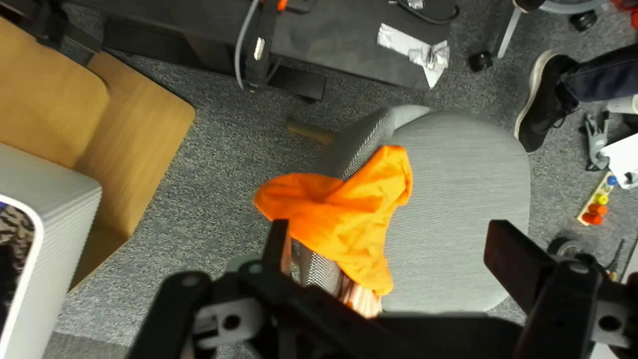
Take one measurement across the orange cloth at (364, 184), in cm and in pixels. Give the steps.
Physical size: about 13.9 cm
Edges: (315, 252), (394, 145)
Size in the image = sqrt((394 - 315)^2 + (252 - 145)^2) = 133 px
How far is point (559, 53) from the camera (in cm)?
118.4
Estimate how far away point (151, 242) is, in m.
1.16
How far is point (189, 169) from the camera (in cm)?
112.4
